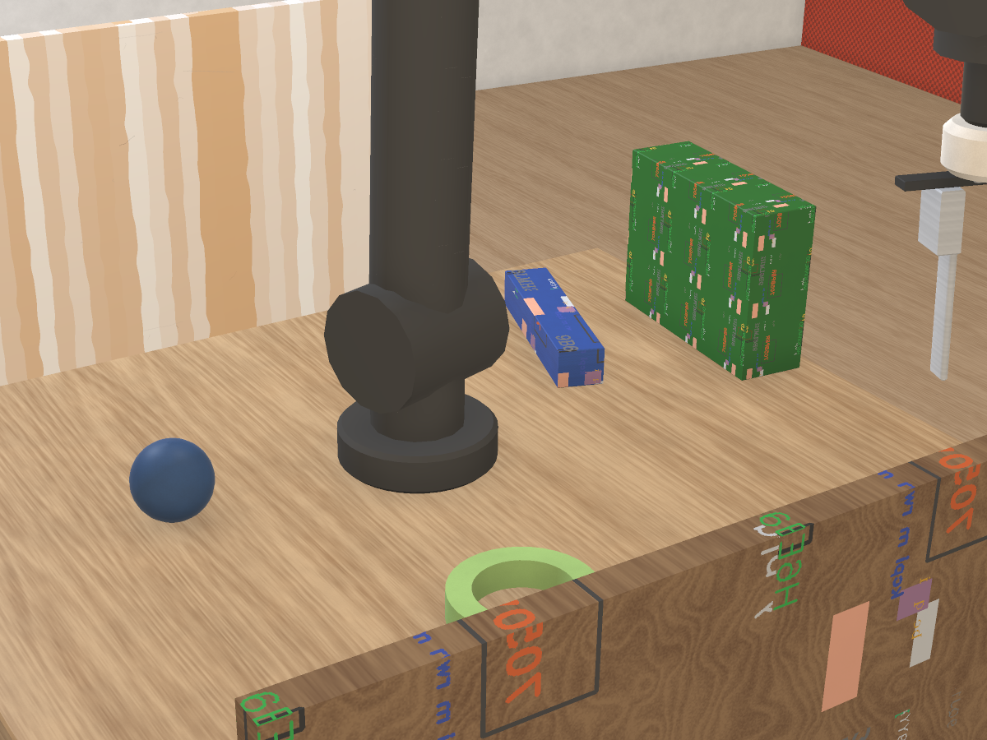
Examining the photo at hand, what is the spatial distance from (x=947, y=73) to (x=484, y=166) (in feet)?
5.050

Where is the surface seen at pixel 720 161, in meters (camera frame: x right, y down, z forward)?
(0.223, -0.205, 1.638)

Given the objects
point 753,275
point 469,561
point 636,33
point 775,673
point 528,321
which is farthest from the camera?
point 636,33

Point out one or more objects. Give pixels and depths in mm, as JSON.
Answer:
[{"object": "ball", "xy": [172, 480], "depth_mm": 1283}]

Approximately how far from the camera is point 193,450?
1304 millimetres

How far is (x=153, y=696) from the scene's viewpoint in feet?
3.669

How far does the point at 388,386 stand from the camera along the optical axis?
1.336 metres

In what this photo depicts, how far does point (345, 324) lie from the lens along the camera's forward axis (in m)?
1.346

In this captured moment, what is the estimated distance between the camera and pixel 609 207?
408.4cm

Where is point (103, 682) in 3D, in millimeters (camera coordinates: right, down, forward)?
(-265, 212, 1132)

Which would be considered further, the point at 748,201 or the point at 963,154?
the point at 748,201

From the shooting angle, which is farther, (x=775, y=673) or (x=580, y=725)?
(x=775, y=673)

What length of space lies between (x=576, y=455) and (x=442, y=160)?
304 mm

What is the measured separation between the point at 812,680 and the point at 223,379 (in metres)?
0.851

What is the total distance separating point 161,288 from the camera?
196.3 cm

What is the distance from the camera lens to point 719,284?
1.573 metres

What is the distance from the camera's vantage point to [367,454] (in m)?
1.364

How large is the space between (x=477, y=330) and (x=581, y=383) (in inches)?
8.82
